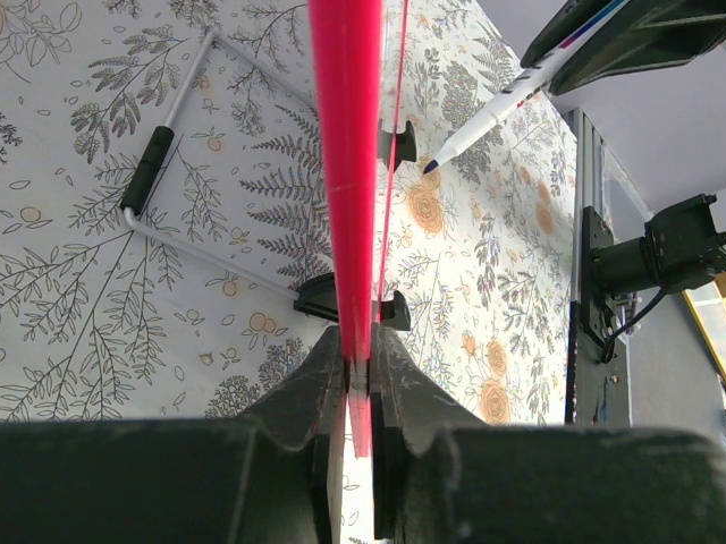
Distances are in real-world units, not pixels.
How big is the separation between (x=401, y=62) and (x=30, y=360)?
37.0 centimetres

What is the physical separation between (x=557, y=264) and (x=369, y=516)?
38.1 cm

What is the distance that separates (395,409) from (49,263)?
197 mm

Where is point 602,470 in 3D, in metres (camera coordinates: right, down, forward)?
(0.016, 0.013, 0.032)

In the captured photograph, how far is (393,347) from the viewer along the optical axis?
0.115 metres

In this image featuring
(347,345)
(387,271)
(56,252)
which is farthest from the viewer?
(387,271)

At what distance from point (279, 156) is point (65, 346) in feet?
0.562

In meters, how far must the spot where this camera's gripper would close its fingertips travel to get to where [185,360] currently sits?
0.128

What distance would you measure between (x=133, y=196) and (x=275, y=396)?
0.194 meters

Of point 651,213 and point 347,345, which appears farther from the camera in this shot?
point 651,213

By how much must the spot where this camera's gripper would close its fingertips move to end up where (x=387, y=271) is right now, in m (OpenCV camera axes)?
(0.018, -0.021, 0.209)

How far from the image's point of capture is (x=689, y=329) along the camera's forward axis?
82.8cm

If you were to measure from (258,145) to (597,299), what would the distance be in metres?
0.454

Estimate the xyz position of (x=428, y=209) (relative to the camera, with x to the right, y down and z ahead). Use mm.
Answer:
(56, -53, 415)

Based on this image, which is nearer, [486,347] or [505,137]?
[486,347]

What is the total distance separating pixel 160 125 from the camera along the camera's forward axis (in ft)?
0.871

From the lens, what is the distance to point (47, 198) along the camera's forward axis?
0.724ft

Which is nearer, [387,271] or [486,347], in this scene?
[387,271]

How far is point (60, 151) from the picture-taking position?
0.231 meters

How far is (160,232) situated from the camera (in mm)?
248

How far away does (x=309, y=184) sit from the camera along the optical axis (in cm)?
33.1

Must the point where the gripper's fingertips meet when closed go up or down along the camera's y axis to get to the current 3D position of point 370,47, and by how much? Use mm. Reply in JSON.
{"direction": "up", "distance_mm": 43}

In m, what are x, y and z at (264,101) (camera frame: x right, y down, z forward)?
(-0.065, -0.113, 0.326)

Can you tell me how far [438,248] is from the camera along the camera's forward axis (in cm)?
40.8

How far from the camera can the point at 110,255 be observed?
0.231 metres

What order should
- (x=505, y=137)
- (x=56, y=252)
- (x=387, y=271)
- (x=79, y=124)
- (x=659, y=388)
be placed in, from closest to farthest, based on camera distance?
(x=56, y=252) → (x=79, y=124) → (x=387, y=271) → (x=505, y=137) → (x=659, y=388)

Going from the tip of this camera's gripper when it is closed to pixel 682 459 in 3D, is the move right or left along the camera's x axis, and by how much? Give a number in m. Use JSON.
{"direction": "right", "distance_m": 0.021}
